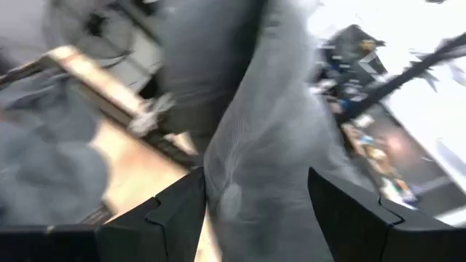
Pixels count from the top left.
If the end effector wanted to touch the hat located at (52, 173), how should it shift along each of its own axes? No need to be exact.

26 cm to the left, 10 cm down, 18 cm forward

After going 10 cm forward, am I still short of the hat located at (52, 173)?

Yes

